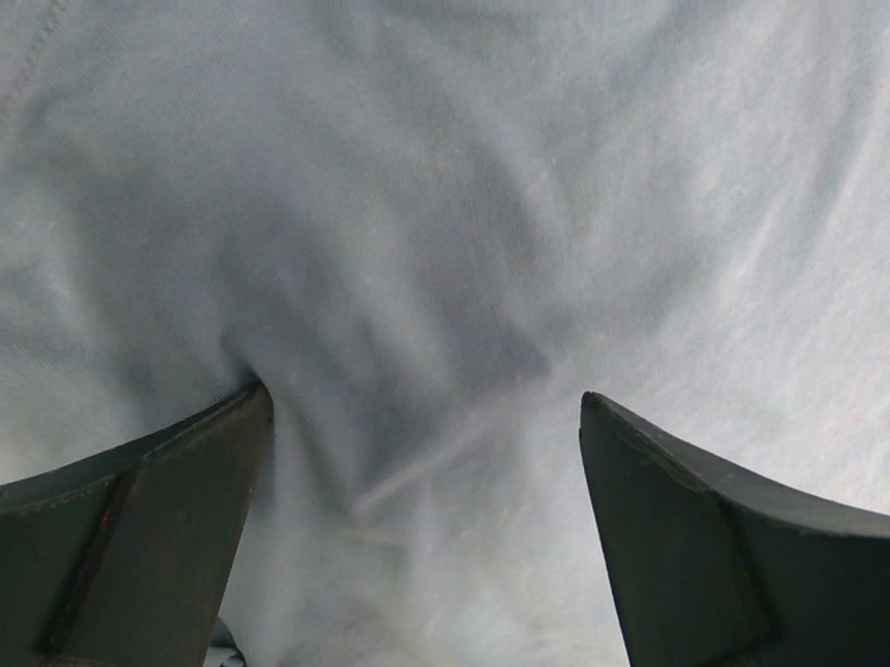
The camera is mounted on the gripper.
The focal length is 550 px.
Along the gripper's pointing direction, how far is the fingertip plane from the cloth near x=442, y=218, in metres? Tell me briefly.
0.035 m from the fingertips.
how much left or right till im lined up with the cloth near x=442, y=218
In metres, please. Tell me briefly.
Probably 0.005 m to the right.
